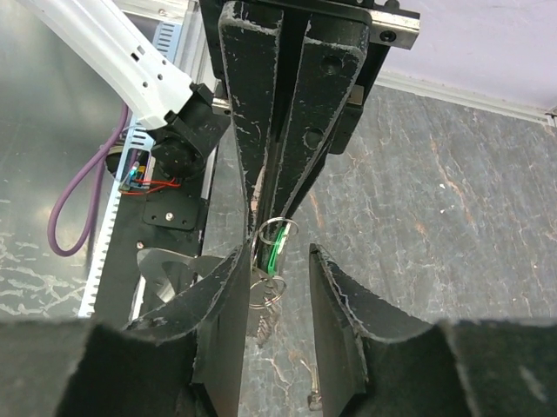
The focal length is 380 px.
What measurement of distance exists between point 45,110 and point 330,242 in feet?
1.456

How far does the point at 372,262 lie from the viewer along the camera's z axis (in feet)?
1.835

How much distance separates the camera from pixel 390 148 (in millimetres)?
640

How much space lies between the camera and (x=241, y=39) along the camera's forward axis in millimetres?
128

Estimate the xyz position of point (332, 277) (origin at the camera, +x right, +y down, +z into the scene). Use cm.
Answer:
(1.6, 2.0, 10.9)

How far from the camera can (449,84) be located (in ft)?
2.576

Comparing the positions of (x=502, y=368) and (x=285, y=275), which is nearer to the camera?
(x=502, y=368)

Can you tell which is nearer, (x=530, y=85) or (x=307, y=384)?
(x=307, y=384)

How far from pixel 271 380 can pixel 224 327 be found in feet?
1.437

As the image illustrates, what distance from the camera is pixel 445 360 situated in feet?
0.108

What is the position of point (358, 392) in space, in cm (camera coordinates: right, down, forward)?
(1.2, 2.8, 5.7)

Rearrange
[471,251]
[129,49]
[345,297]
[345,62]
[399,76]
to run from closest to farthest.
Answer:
1. [345,297]
2. [345,62]
3. [129,49]
4. [471,251]
5. [399,76]

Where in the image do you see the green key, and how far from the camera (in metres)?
(278, 245), 0.181 metres

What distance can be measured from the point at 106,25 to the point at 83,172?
6.82 inches

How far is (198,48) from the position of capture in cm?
62.2

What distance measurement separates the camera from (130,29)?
36.8cm

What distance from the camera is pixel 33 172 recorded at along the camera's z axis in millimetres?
493

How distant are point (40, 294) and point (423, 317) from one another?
509 mm
